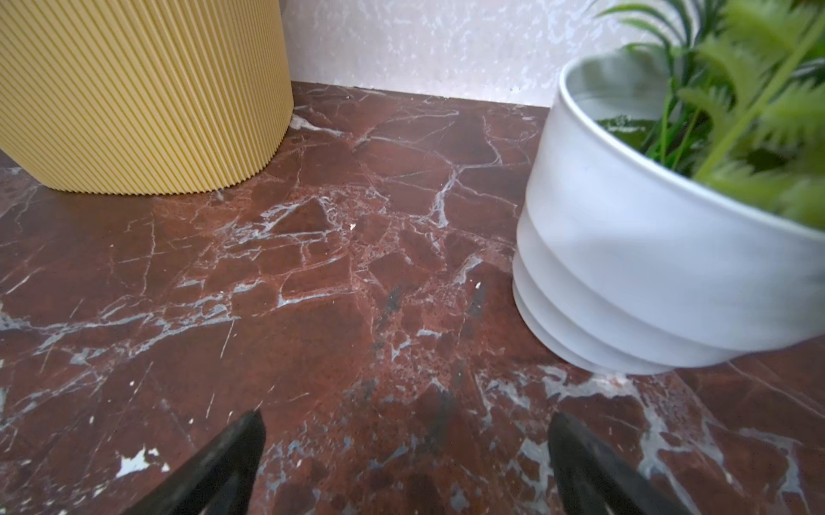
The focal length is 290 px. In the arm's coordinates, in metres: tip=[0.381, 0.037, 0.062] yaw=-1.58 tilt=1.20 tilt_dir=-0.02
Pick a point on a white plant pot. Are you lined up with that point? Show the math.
White plant pot: pixel (647, 267)
Spot straight below the gripper: (393, 459)
Gap right in the picture ≈ 0.077 m
Gap up in the picture ≈ 0.033 m
Picture right, in the arm's axes = (cos(yaw), sin(yaw)) = (cos(-1.58), sin(-1.58)) = (-0.009, -1.000)
Picture up, in the arm's axes = (-sin(yaw), cos(yaw)) = (1.000, -0.009)
Move = gap right × picture right + gap up × picture up = 0.077 × (-0.009, -1.000) + 0.033 × (1.000, -0.009) = (0.032, -0.077) m
Target = tip + move = (0.381, 0.037) + (0.032, -0.077) = (0.413, -0.040) m
Distance to move = √(0.032² + (-0.077)²) = 0.083 m
Lined up (within 0.02 m)? 0.083 ≥ 0.02, so no
